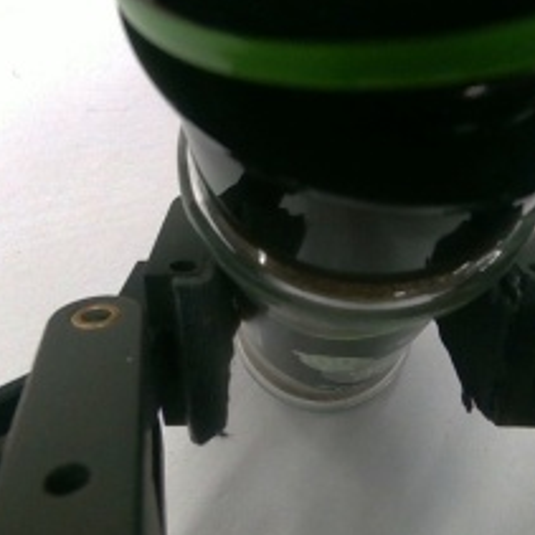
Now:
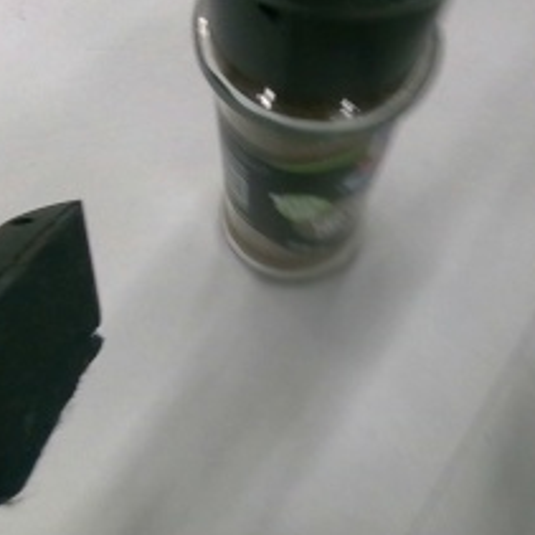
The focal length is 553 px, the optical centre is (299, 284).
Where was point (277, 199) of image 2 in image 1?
[303, 355]
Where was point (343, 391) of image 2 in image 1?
out of view
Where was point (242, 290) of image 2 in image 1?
[261, 417]
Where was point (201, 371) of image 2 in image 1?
[209, 523]
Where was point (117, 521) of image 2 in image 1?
out of view
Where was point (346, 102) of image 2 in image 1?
[401, 281]
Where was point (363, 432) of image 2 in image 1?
out of view
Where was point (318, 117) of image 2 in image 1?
[359, 299]
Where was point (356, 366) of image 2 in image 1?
[399, 520]
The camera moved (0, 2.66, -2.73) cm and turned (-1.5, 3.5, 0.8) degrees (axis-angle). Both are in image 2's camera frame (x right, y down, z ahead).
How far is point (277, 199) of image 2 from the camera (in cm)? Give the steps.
Match in image 1: (303, 355)
Lens distortion: small
Corrected for the turn = (303, 355) rotated by (1.5, -3.5, -0.8) degrees = (270, 341)
Shift in y = 341 - 199 = 142 px
Pixels from centre = 341 - 284 = 57 px
Depth = (focal length · move down - pixels from centre · move ahead) / shift = (553 · 2.66 - 57 · (-2.73)) / 142 = (1470.98 - (-155.61)) / 142 = 1626.59 / 142 = 11.5 cm
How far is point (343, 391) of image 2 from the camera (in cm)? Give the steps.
Match in image 1: out of view, so can't triangulate
Estimated depth ≈ 15.0 cm
